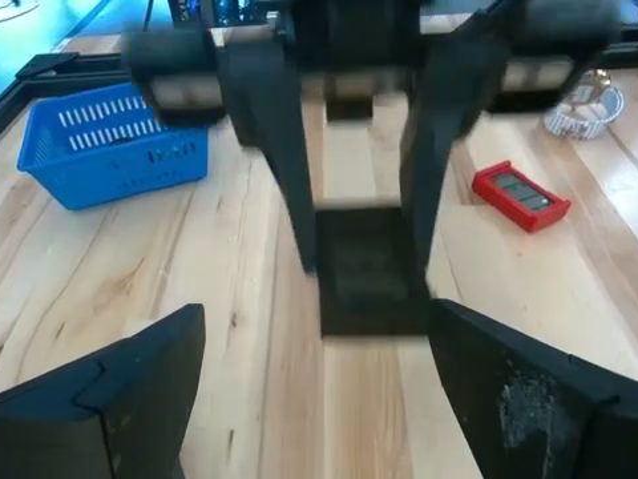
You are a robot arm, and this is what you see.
Which one is more distant from the lens: the spot at pixel (404, 402) or the spot at pixel (629, 185)? Reply in plain English.

The spot at pixel (629, 185) is further.

What's the depth of the spot at pixel (463, 313) in this frame (inches)? Reply in plain English.

Roughly 3.9 inches.

Can you tell me whether the spot at pixel (485, 65) or the spot at pixel (65, 387) is closer to the camera? Reply in plain English.

The spot at pixel (65, 387), it seems.

Is the distance from the camera to the spot at pixel (581, 256) smaller than the distance from the camera to the spot at pixel (299, 208)? Return a boolean.

false

